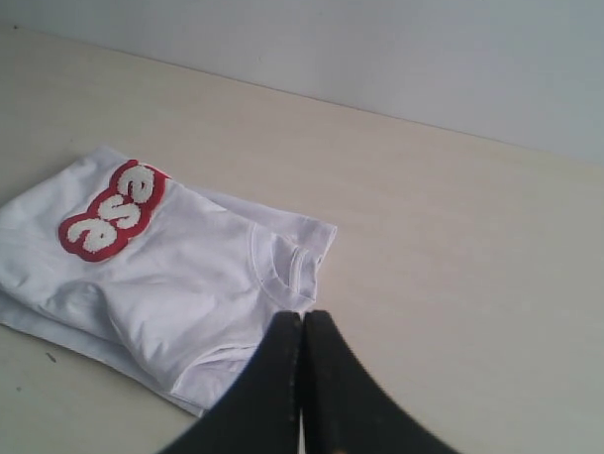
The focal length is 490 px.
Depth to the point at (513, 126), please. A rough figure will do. 61 cm or so.
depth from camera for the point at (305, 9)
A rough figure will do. About 59 cm from the camera.
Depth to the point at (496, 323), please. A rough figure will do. I'd say 44 cm.
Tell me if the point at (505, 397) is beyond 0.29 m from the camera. yep
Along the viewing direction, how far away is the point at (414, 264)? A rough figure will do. Somewhere near 49 cm.
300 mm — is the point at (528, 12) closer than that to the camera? nope
